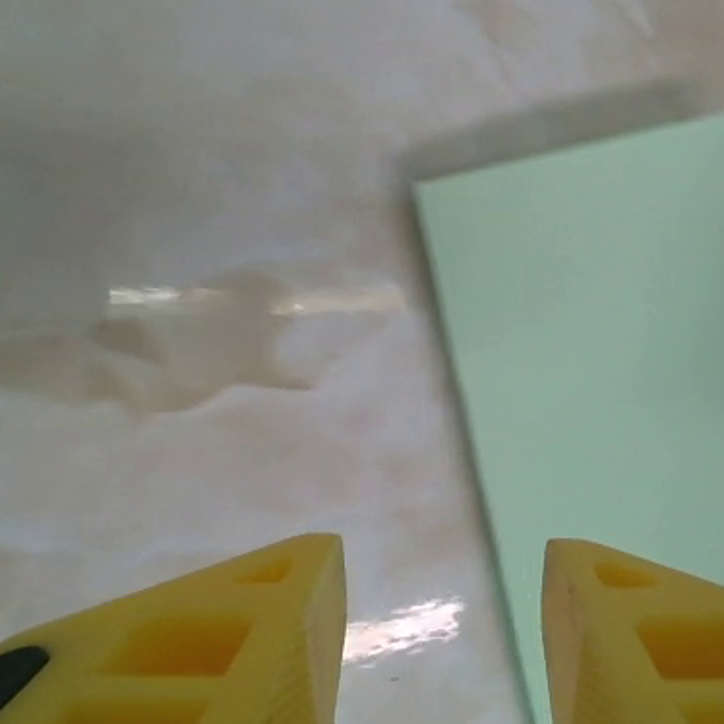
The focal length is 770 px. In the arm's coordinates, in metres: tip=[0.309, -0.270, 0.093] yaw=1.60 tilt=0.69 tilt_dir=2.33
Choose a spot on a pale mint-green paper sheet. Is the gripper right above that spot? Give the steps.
Pale mint-green paper sheet: at (597, 268)
Going straight down, the gripper lands at: (250, 452)
Error right in the picture ≈ 0.093 m
Error up in the picture ≈ 0.040 m
Picture right, in the arm's axes = (cos(yaw), sin(yaw)) = (cos(1.60), sin(1.60)) = (-0.029, 1.000)
Picture up, in the arm's axes = (-sin(yaw), cos(yaw)) = (-1.000, -0.029)
Move = error right × picture right + error up × picture up = 0.093 × (-0.029, 1.000) + 0.040 × (-1.000, -0.029) = (-0.043, 0.092) m
New position = tip + move = (0.309, -0.270) + (-0.043, 0.092) = (0.266, -0.178) m
Distance to move = √((-0.043)² + 0.092²) = 0.102 m
Lined up (within 0.02 m)? 0.102 ≥ 0.02, so no
